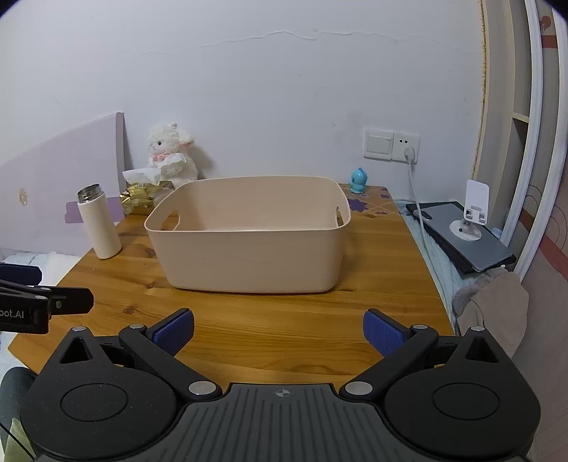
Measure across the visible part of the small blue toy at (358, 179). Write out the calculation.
Physical size ~ 7.7 cm
Edge pixels: (355, 194), (361, 167)
Size in pixels = sqrt((361 - 355)**2 + (194 - 167)**2) = 28 px
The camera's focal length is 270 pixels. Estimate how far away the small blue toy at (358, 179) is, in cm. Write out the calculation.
Depth = focal length * physical size / size in pixels = 270 * 7.7 / 28 = 74.2 cm
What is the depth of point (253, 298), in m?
0.395
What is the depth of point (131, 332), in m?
0.081
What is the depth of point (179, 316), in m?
0.112
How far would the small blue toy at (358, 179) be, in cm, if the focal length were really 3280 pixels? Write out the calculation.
Depth = focal length * physical size / size in pixels = 3280 * 7.7 / 28 = 902.0 cm
